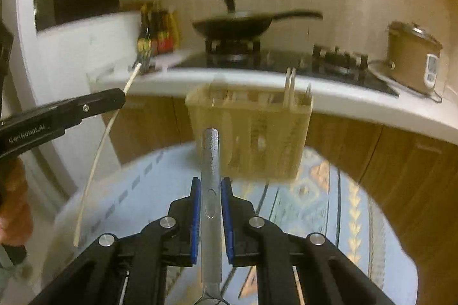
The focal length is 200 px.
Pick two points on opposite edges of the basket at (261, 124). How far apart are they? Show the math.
Physical span ≈ 15.9 cm
Opposite edges: (246, 86), (262, 179)
Span in the image = √((262 - 246)² + (179 - 86)²) = 94 px
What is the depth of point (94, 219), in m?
0.29
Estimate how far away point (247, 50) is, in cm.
68.9
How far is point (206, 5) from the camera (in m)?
0.88
